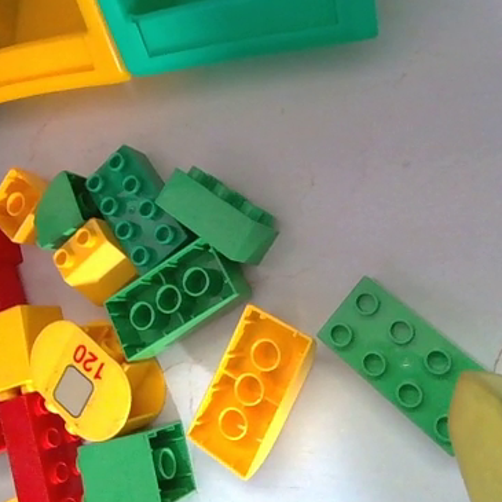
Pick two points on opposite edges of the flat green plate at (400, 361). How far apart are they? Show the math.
Physical size ≈ 3.2 cm
Edge pixels: (383, 395), (435, 330)
Size in the image = sqrt((435 - 383)^2 + (395 - 330)^2) = 83 px
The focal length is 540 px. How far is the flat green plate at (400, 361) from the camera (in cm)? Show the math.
Depth = focal length * physical size / size in the image = 540 * 3.2 / 83 = 20.8 cm
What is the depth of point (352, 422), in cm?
22.3
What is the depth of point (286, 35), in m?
0.233
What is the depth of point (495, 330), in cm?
20.6
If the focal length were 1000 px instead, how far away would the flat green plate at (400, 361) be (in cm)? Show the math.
Depth = focal length * physical size / size in the image = 1000 * 3.2 / 83 = 38.6 cm
